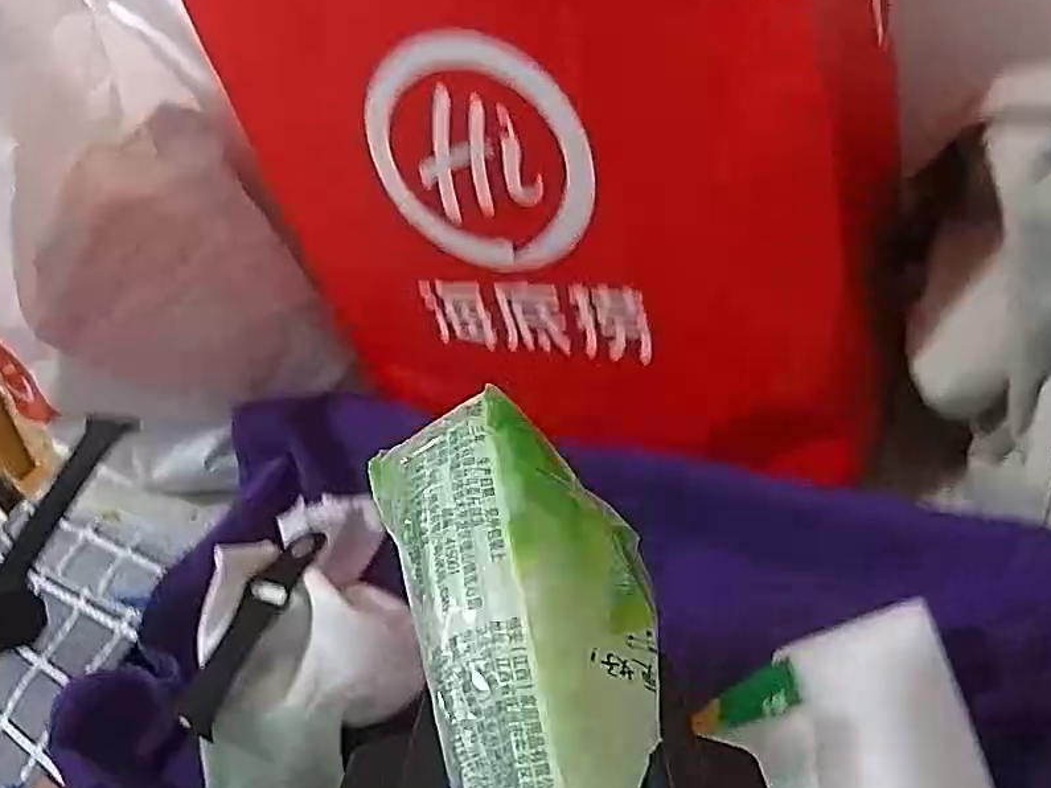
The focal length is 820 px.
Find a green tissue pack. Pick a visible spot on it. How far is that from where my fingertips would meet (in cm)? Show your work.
Where the fingertips would meet: at (562, 693), depth ≈ 12.9 cm
Green tissue pack: at (526, 581), depth ≈ 10.2 cm
Ahead = object depth - fingertip depth = 10.2 - 12.9 = -2.7 cm
Right of the fingertips ≈ -0.5 cm
Down from the fingertips ≈ -2.2 cm
Total distance = √(ahead² + right² + down²) = √((-2.7)² + (-0.5)² + (-2.2)²) = 3.5 cm
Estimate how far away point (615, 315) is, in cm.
27.1
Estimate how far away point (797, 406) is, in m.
0.265
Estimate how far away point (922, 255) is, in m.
0.272
